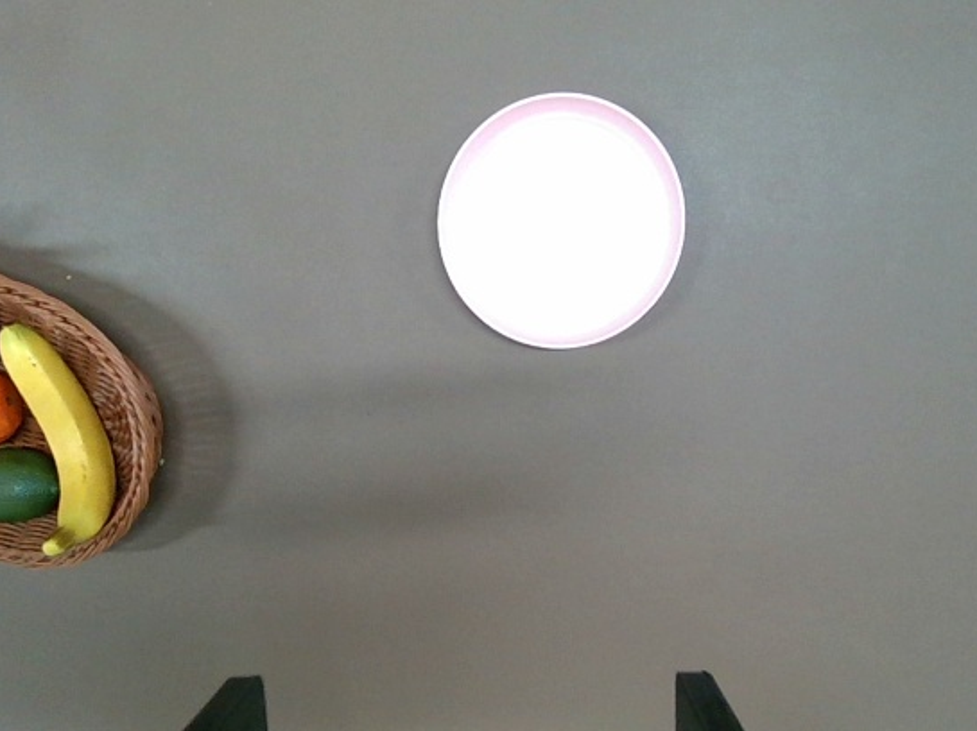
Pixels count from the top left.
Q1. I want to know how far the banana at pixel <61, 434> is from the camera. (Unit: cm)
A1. 58.4 centimetres

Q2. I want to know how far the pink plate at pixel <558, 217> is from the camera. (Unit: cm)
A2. 56.4 centimetres

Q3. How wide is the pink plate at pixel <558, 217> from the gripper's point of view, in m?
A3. 0.197 metres

